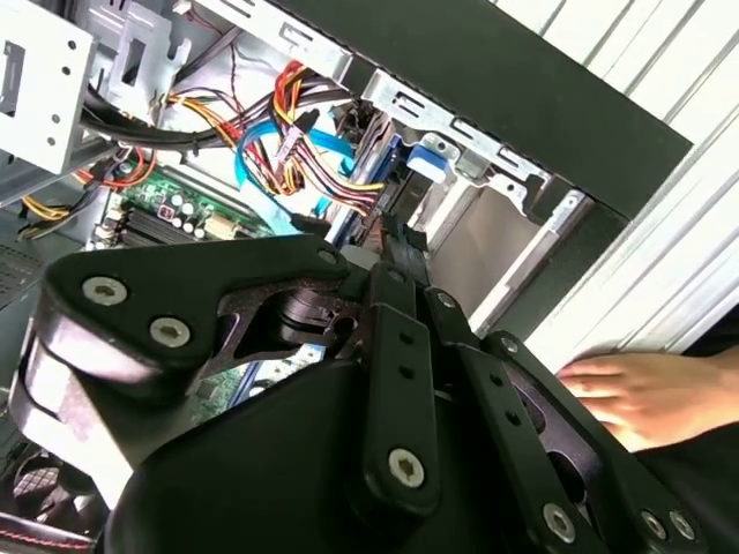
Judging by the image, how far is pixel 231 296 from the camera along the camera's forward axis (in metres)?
0.09

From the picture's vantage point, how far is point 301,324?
11.1 centimetres

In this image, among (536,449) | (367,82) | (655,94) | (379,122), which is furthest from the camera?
(655,94)

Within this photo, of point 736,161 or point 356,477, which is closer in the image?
point 356,477

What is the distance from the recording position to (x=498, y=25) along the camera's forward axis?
15.8cm

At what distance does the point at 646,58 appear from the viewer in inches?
12.68

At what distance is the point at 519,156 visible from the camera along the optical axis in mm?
183

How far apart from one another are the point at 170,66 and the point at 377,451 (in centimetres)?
28.1

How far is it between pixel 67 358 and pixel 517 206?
0.600ft

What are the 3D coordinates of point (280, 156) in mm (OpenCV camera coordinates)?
(-37, -50, 192)

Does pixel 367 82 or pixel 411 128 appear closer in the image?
pixel 367 82

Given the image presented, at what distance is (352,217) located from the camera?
216mm

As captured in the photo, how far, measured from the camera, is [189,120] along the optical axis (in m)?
0.34

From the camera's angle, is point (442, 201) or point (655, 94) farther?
point (655, 94)

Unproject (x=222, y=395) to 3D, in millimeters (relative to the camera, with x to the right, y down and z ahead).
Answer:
(-144, 120, 450)

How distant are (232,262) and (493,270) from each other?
20.4cm

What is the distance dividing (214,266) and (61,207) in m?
0.31

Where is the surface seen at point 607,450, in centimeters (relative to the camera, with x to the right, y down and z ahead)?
(5.0, 3.7, 9.4)

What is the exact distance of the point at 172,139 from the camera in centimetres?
28.2

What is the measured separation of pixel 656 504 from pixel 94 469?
9.8 centimetres

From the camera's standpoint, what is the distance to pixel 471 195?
361 millimetres

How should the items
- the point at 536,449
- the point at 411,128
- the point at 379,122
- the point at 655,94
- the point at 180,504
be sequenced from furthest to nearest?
the point at 655,94
the point at 379,122
the point at 411,128
the point at 536,449
the point at 180,504

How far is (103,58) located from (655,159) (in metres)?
0.34
